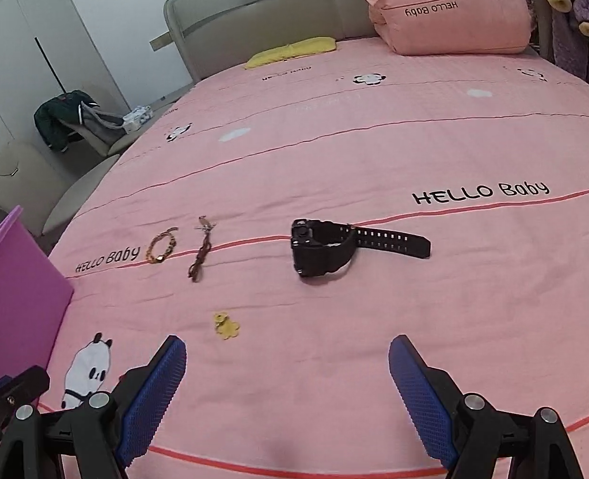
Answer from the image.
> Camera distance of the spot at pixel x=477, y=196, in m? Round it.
0.29 m
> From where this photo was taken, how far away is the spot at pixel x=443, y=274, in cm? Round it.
24 cm
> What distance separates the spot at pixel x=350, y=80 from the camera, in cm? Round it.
73 cm
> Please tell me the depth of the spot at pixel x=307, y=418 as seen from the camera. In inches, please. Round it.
7 in
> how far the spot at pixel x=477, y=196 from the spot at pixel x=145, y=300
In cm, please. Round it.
42 cm
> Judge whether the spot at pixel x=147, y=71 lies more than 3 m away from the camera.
No
